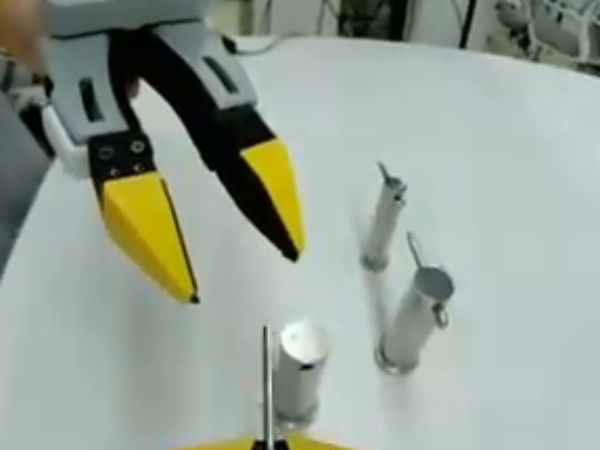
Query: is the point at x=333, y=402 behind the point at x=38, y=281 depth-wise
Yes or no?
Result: no
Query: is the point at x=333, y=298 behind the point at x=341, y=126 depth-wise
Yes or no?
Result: no
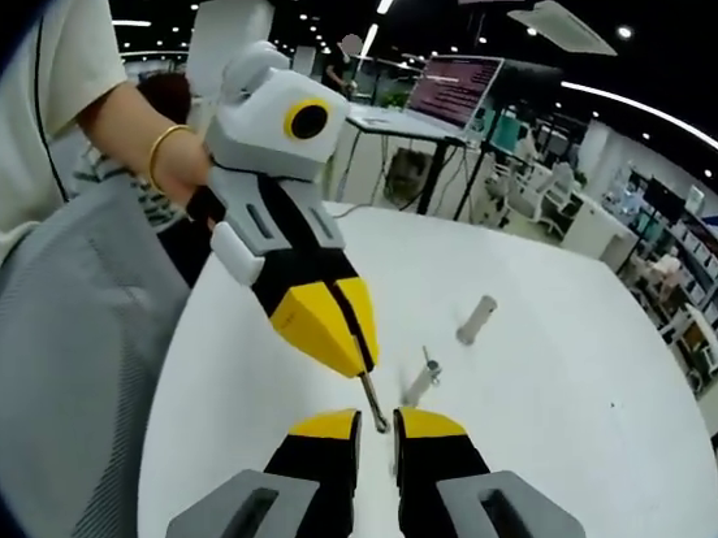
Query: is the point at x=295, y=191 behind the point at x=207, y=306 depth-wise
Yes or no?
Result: no
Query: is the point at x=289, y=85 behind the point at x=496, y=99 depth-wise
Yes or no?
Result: no
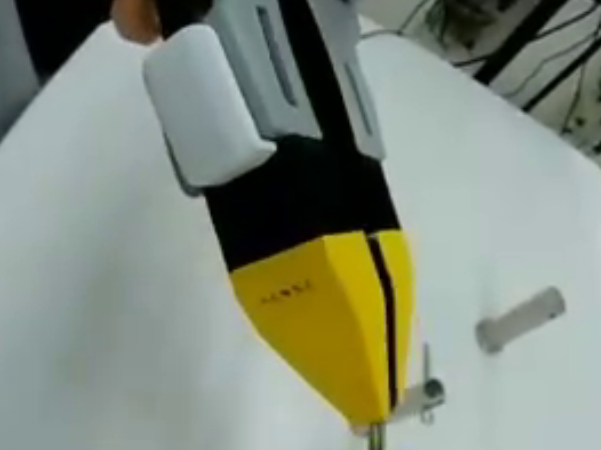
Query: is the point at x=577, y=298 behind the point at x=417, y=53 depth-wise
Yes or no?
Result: no
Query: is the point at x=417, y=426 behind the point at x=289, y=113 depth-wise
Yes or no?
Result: yes
